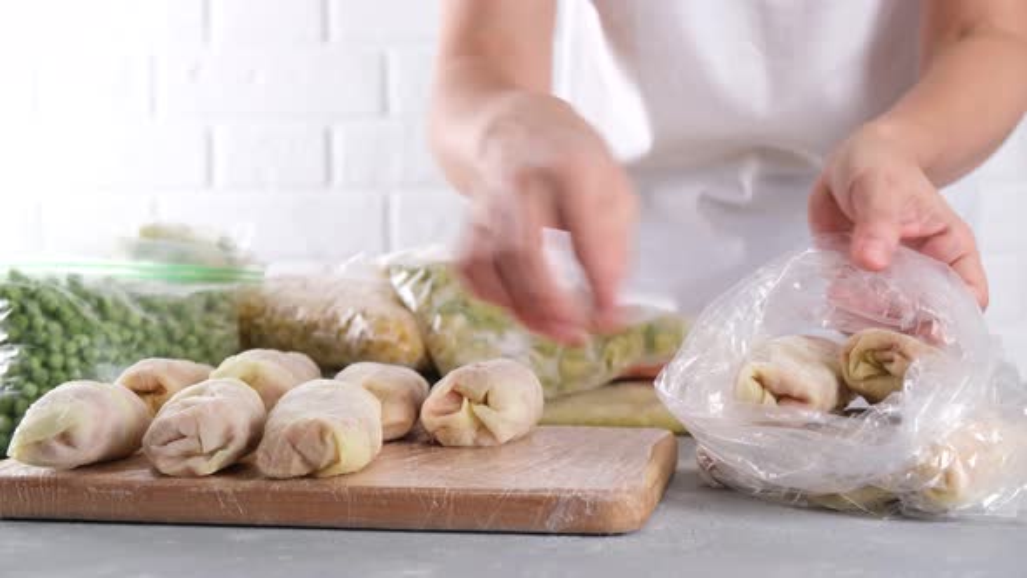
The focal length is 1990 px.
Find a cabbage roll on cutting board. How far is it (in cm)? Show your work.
Pixel: (80, 425)
Endpoints: (11, 443), (148, 409)
Apparent size = sqrt((148 - 11)^2 + (443 - 409)^2) = 141 px
Real size: about 9.0 cm
Distance from the camera = focal length * real size / apparent size = 1990 * 9.0 / 141 = 127.0 cm
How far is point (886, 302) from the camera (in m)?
1.290
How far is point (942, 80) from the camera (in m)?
1.519
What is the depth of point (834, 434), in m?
1.206
